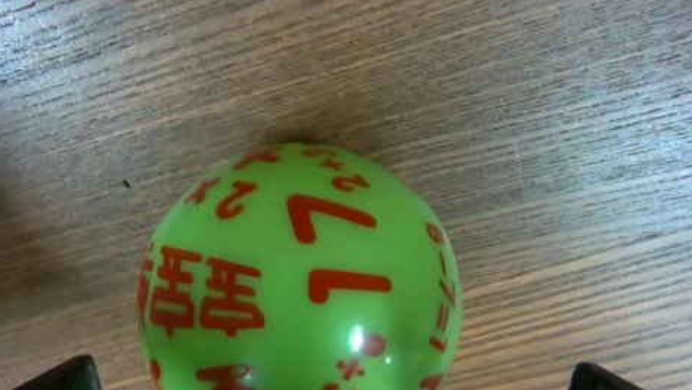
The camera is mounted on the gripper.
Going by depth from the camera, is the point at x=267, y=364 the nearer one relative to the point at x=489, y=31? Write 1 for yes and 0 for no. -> 1
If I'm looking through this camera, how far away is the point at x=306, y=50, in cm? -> 11.0
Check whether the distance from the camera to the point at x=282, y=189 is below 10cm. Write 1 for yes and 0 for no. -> 1
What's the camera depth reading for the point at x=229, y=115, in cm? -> 11.7
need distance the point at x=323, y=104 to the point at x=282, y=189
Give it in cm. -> 4.0
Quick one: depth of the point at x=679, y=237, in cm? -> 14.0
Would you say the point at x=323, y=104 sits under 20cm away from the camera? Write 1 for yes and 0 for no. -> 1
